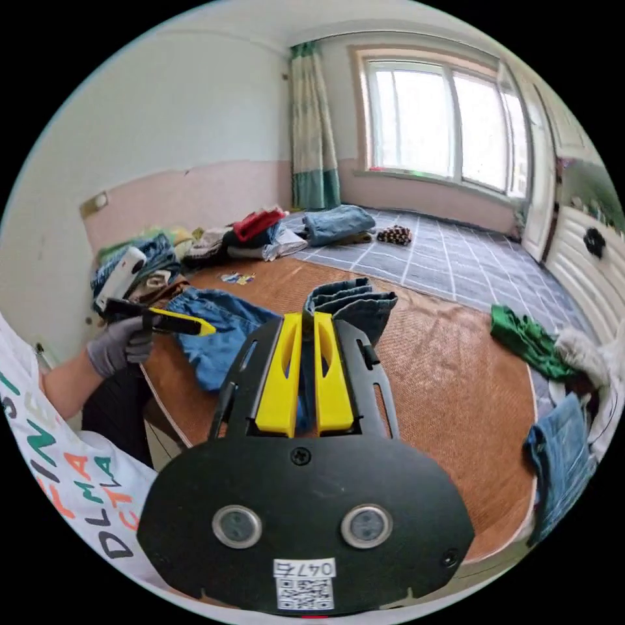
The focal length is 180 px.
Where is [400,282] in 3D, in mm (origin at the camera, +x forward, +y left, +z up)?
(568, -289, 121)

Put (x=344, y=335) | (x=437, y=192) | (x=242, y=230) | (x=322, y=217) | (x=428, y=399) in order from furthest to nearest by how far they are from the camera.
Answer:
(x=437, y=192)
(x=322, y=217)
(x=242, y=230)
(x=428, y=399)
(x=344, y=335)

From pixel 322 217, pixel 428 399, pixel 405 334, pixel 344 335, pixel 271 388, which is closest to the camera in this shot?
pixel 271 388

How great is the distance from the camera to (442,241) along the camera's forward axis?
0.909 meters

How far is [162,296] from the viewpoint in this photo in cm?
50.4

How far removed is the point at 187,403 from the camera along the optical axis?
0.271 metres

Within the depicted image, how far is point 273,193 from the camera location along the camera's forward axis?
1.486 metres

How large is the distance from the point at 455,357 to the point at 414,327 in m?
0.122

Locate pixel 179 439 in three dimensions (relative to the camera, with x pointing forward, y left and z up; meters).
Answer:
(0.226, 0.239, -0.214)

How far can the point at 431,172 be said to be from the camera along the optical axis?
4.037 feet

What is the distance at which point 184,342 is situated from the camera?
1.066 feet

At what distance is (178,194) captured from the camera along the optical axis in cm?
80.1

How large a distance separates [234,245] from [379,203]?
5.141 feet

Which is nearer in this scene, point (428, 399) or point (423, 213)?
point (428, 399)

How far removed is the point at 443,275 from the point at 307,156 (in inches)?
67.35

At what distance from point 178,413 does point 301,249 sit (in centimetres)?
72.6

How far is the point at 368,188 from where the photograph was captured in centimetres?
151.6

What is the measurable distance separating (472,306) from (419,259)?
0.350 m

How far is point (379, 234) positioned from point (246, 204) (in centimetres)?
111.1

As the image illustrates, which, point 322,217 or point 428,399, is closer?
point 428,399

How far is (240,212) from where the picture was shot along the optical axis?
1268mm

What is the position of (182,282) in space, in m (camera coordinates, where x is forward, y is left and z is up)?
(0.542, 0.467, 0.128)

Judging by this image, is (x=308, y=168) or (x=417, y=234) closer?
(x=417, y=234)
